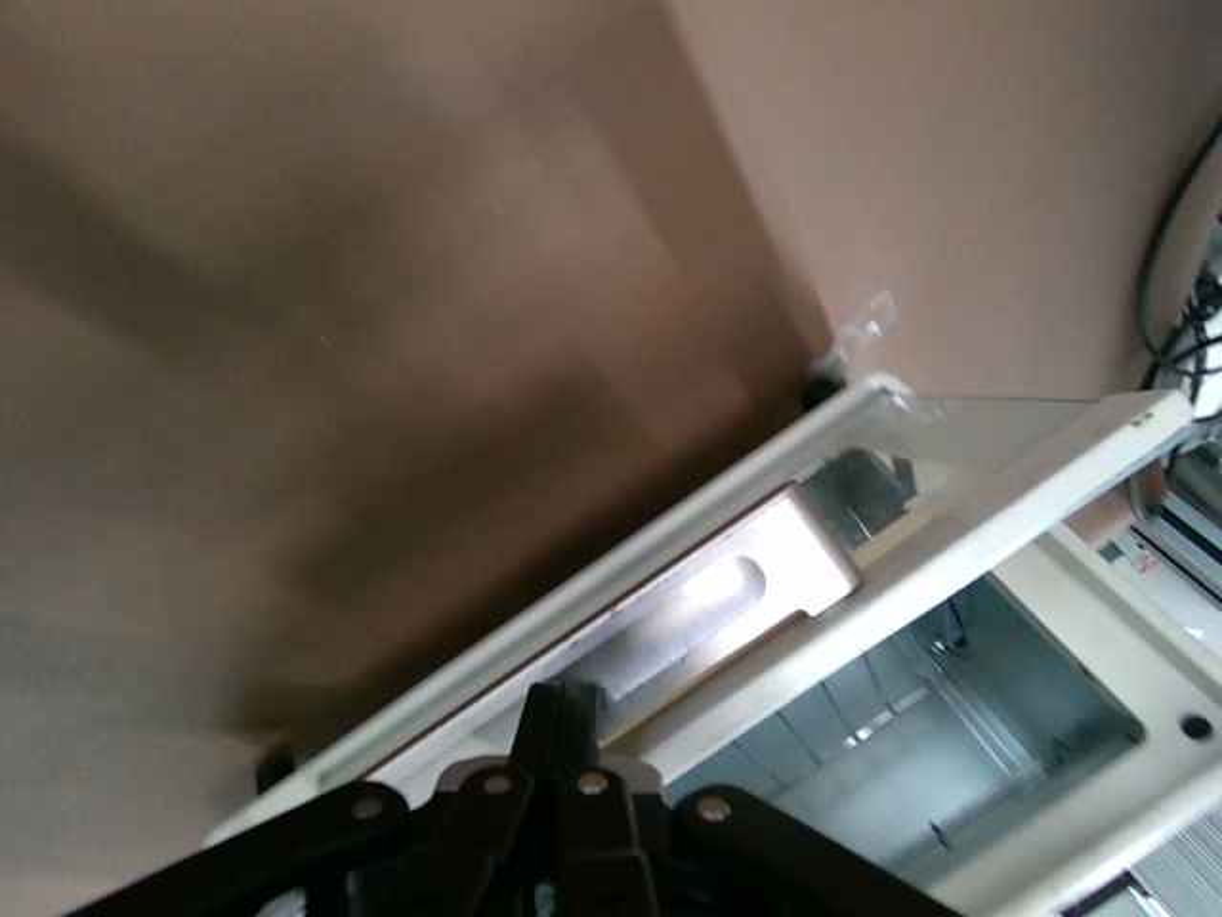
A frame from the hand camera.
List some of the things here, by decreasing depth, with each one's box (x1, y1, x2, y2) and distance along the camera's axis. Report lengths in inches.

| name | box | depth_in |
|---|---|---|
| black cable | [1136, 118, 1222, 376] | 15.3 |
| clear plastic piece | [810, 288, 897, 378] | 13.1 |

